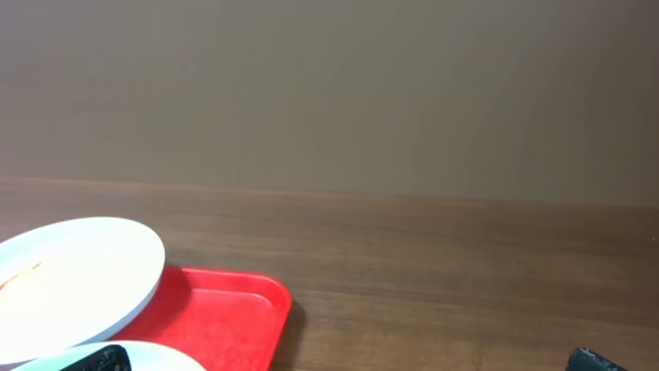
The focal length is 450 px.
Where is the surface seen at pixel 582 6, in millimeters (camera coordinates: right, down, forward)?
(281, -199, 492)

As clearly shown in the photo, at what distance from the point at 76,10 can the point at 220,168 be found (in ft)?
0.88

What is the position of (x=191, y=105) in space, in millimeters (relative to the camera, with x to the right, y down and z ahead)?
(-185, -107, 619)

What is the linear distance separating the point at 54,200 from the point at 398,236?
461 millimetres

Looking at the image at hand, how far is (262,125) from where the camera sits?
61.3 cm

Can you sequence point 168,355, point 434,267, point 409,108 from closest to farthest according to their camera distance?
point 168,355 < point 434,267 < point 409,108

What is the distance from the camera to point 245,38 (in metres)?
0.57

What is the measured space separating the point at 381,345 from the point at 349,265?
116 mm

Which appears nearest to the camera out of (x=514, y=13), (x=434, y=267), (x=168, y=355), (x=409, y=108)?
(x=168, y=355)

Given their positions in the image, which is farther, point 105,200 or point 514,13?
point 105,200

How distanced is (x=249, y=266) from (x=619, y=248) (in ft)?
1.30

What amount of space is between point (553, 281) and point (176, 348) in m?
0.34

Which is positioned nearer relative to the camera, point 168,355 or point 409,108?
point 168,355

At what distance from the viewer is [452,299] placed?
39.7cm

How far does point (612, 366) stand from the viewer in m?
0.08

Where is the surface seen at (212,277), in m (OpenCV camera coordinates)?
(-0.107, 0.085, 0.414)

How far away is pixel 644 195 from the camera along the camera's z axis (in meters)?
0.56

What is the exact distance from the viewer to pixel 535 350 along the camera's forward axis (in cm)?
33.7

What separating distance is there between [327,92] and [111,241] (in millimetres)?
305

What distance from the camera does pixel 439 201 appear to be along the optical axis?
590mm

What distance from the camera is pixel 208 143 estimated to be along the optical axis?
0.64 metres

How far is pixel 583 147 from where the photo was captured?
552 mm

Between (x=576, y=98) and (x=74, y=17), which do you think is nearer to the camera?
(x=576, y=98)
